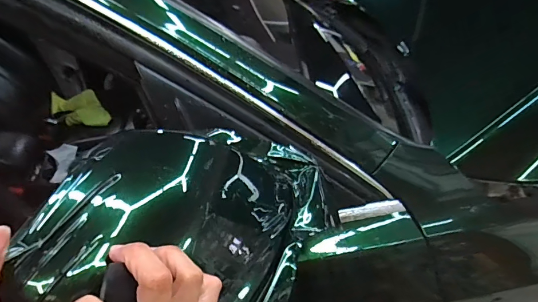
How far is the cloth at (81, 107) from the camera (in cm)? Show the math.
Edge pixels: (51, 113), (109, 113)
Real span ≈ 26.3 cm
Span in the image = 109 - 51 = 58 px
Focal length ≈ 380 px
Distance = focal length · real span / span in the image = 380 · 26.3 / 58 = 172.3 cm
